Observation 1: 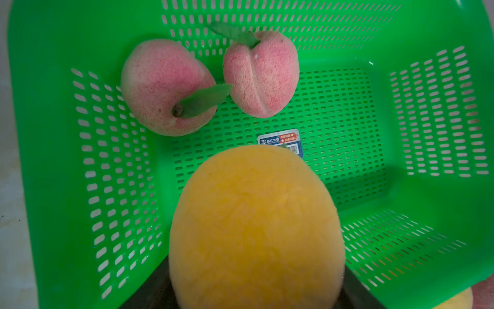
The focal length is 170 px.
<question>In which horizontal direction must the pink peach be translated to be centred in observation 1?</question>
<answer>right</answer>
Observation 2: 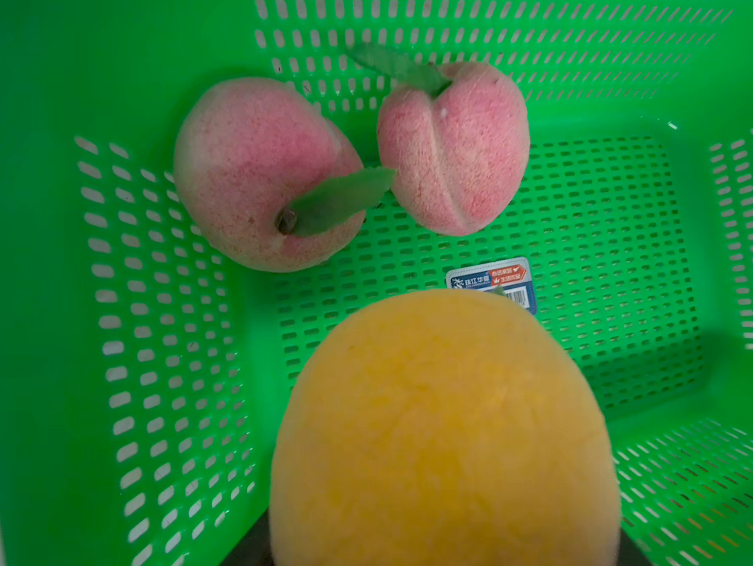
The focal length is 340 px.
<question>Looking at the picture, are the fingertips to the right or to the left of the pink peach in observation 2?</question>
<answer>right</answer>
